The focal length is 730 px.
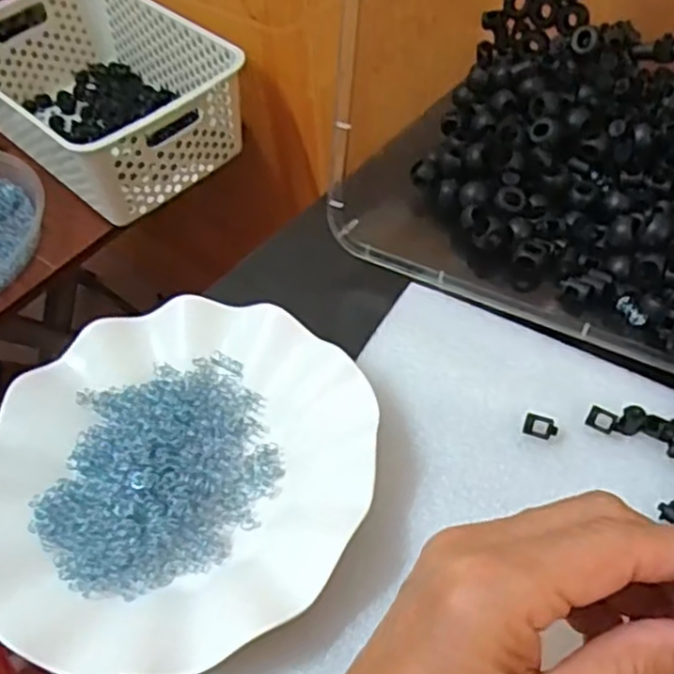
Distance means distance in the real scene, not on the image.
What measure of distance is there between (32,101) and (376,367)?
2.340 feet

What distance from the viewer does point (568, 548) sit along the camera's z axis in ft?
0.65

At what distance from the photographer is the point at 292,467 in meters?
0.33

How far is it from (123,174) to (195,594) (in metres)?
0.52

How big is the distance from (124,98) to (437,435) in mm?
719

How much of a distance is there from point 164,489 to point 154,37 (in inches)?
26.94

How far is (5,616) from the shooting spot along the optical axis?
283mm

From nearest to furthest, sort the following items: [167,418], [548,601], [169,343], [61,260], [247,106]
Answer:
1. [548,601]
2. [167,418]
3. [169,343]
4. [61,260]
5. [247,106]

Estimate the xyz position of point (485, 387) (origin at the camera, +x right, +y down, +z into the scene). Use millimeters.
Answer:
(72, 25, 353)

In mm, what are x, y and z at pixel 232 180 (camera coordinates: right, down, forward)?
(-186, -277, 1303)

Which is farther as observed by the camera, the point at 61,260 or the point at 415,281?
the point at 61,260

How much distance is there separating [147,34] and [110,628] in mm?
747

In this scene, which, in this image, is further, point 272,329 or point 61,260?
point 61,260

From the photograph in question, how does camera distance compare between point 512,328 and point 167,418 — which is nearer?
point 167,418

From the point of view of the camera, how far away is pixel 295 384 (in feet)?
1.15

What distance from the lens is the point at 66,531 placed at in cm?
31.3

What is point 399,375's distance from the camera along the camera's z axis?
35.8 centimetres

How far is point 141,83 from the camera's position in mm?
905

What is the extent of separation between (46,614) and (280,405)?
0.14 meters

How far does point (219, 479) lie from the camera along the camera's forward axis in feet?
1.06

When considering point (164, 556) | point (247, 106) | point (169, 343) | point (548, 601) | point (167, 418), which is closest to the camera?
point (548, 601)

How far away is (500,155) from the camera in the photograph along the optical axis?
0.41 m

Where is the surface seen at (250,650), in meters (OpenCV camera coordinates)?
(-0.032, 0.117, 0.264)
